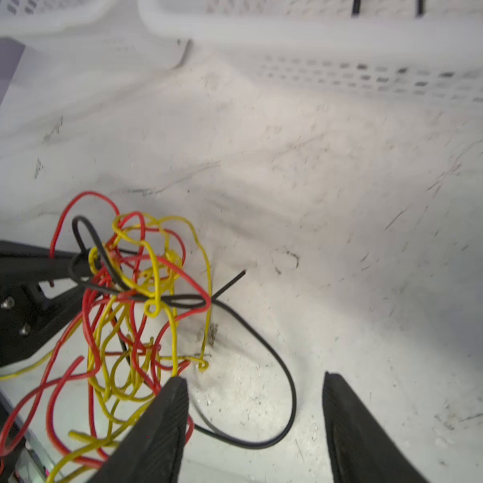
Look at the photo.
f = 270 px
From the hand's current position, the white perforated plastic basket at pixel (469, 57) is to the right.
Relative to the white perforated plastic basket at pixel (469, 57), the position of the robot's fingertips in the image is lower.
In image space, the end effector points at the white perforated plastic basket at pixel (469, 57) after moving up.
